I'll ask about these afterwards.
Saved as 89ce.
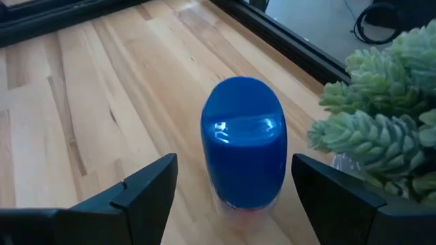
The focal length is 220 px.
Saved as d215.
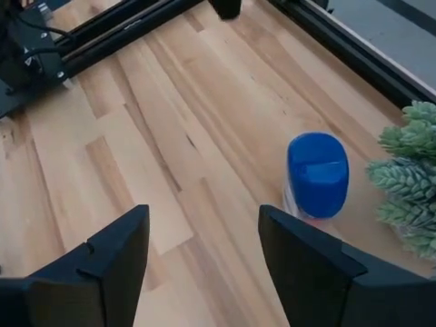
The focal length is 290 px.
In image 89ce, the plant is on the right.
